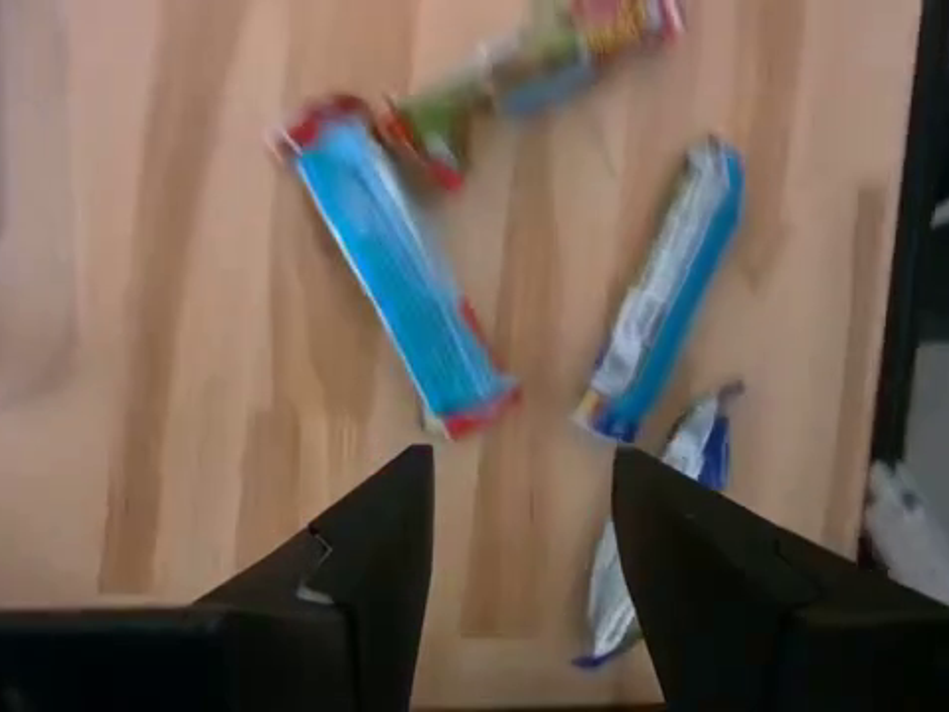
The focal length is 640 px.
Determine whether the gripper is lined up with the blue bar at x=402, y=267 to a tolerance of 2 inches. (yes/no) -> yes
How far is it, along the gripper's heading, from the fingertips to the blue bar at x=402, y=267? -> roughly 5 inches
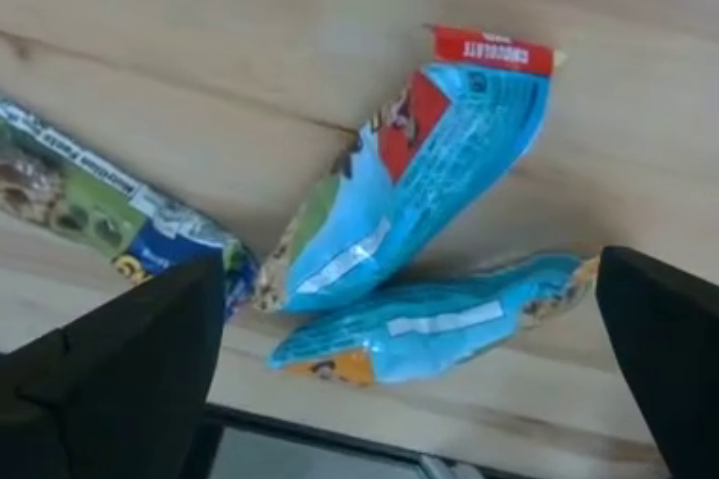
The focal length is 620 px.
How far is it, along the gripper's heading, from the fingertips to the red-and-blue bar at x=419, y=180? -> roughly 2 inches
